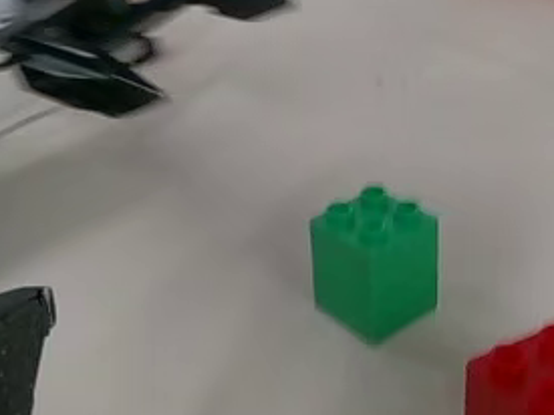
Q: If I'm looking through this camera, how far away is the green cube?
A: From the viewpoint of this photo, the green cube is 25.7 centimetres away.
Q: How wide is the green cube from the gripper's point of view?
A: In reality, the green cube is 4.3 centimetres wide.
